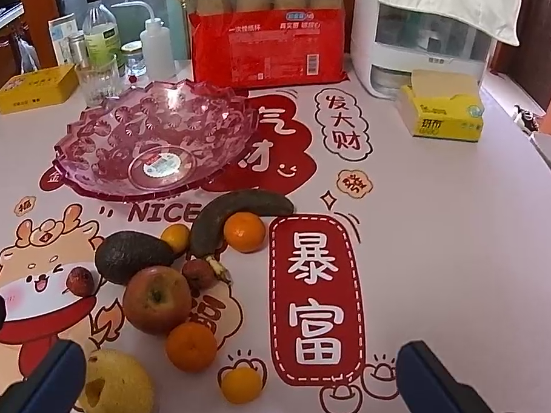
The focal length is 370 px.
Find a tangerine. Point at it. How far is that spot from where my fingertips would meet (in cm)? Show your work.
Where the fingertips would meet: at (244, 337), depth ≈ 12.9 cm
Tangerine: at (244, 232), depth ≈ 39.1 cm
Ahead = object depth - fingertip depth = 39.1 - 12.9 = 26.2 cm
Right of the fingertips ≈ 0.3 cm
Down from the fingertips ≈ -4.0 cm
Total distance = √(ahead² + right² + down²) = √(26.2² + 0.3² + (-4.0)²) = 26.5 cm
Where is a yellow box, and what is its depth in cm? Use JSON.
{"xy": [439, 103], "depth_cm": 52.0}
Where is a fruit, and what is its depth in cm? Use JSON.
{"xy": [116, 399], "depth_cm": 25.4}
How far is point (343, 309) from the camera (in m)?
0.360
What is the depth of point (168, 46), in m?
0.655
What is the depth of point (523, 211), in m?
0.438
